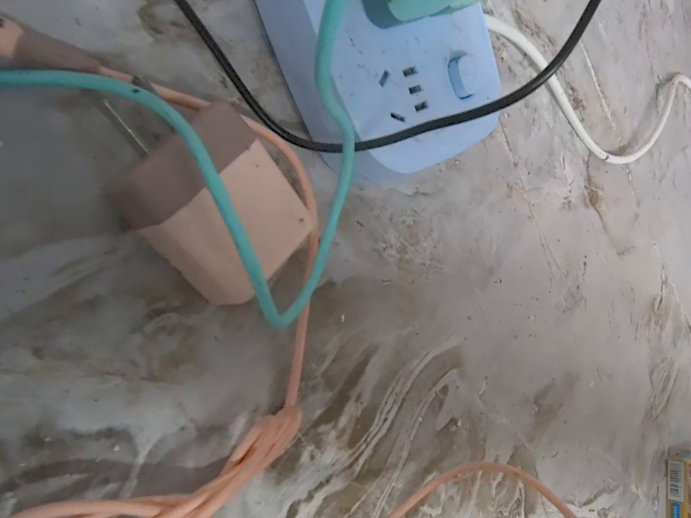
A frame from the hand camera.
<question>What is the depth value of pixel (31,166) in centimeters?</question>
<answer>18.3</answer>
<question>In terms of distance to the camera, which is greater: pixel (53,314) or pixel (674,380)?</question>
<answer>pixel (674,380)</answer>
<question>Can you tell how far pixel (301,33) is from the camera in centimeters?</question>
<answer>21.1</answer>
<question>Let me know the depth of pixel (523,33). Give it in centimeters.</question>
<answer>32.7</answer>
